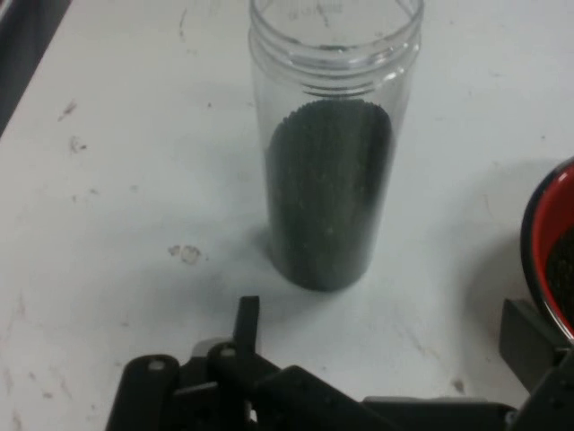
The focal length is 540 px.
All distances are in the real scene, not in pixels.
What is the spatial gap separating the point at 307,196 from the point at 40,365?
0.594 ft

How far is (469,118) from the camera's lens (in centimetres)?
39.4

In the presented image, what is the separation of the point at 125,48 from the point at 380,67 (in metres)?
0.315

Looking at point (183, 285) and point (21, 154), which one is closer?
point (183, 285)

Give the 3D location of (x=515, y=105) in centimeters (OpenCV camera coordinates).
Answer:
(16.7, -8.0, 40.0)

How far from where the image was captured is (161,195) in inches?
14.35

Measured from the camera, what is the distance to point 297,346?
30.4 centimetres

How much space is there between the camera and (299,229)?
267 millimetres

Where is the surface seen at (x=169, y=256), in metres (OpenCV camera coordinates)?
(-0.074, 0.026, 0.338)

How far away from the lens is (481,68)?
0.422 metres

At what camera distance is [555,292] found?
30.2 centimetres

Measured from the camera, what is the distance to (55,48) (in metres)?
0.447

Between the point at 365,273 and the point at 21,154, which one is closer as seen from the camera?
the point at 365,273

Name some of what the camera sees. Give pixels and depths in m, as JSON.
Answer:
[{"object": "jar", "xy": [331, 180], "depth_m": 0.232}]

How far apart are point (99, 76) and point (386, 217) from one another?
0.823 ft

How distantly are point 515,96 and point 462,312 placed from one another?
7.23 inches

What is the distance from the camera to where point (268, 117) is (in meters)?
0.216

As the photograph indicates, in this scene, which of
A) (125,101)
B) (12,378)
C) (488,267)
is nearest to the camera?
(12,378)
